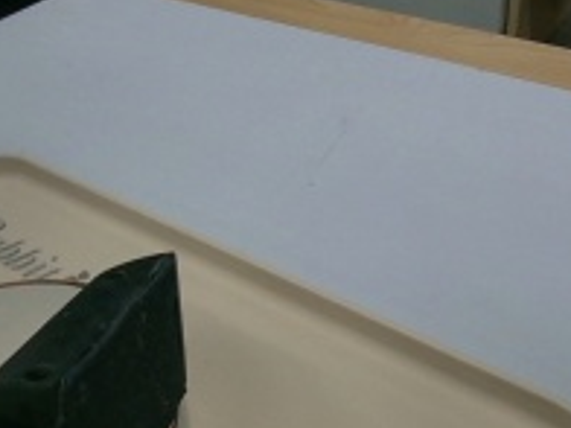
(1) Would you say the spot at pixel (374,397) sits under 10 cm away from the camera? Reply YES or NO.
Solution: NO.
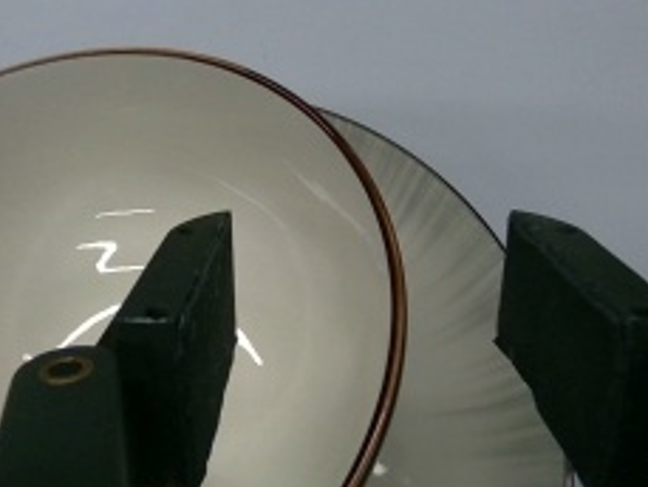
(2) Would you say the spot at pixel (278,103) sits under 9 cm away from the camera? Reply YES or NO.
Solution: NO.
